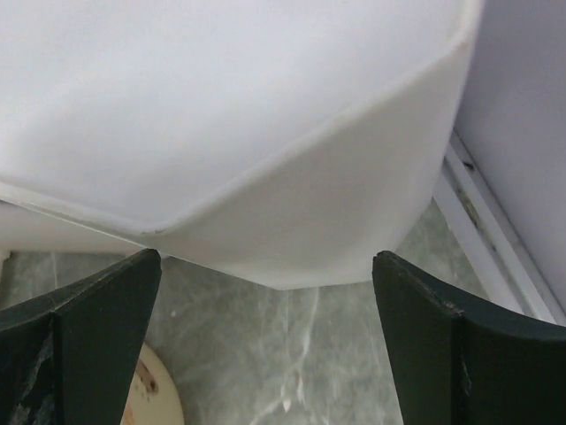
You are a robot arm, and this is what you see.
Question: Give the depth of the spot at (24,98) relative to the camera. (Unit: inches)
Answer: 6.4 inches

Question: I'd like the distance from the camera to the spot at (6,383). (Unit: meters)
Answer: 0.067 meters

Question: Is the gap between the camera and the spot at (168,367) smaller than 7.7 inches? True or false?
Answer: False

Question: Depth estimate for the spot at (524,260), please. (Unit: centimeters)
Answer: 32.1 centimeters

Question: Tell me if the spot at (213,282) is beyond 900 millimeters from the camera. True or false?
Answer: False

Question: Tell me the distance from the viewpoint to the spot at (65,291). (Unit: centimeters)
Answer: 9.9 centimeters

